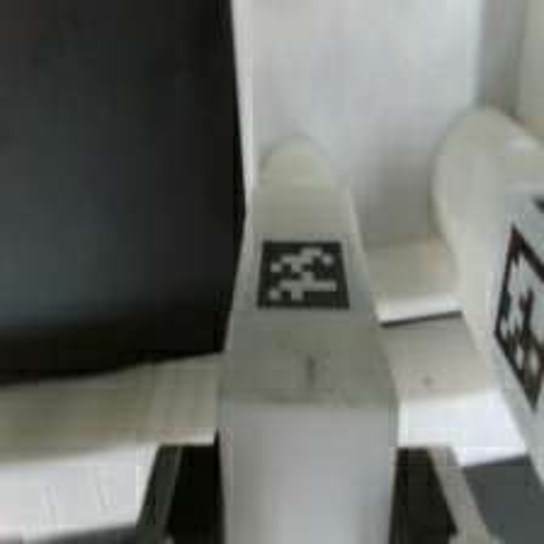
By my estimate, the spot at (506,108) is 5.6 inches from the camera.
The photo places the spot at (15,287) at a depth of 6.2 inches.
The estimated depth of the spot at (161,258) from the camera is 6.1 inches.
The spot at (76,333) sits 6.4 inches from the camera.
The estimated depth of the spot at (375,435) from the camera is 2.6 inches.
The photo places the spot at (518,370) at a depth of 4.0 inches.
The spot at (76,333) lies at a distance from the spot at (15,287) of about 1.0 inches.
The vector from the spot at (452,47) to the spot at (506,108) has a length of 1.0 inches.
